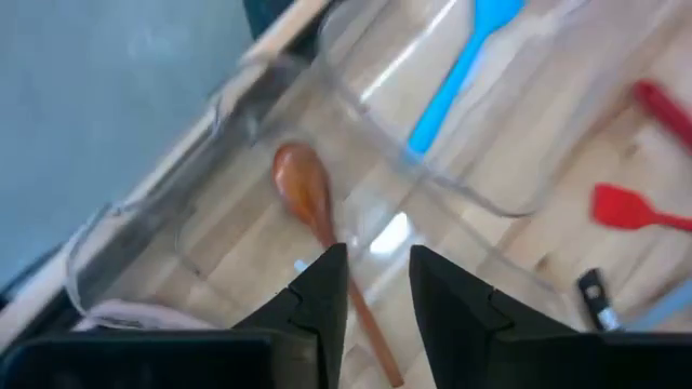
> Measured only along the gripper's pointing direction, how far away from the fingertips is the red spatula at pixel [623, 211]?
Something like 21.6 centimetres.
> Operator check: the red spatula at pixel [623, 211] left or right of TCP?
right
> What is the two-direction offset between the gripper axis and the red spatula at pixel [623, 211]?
It's 25.5 centimetres to the right and 7.2 centimetres down in the gripper's frame.
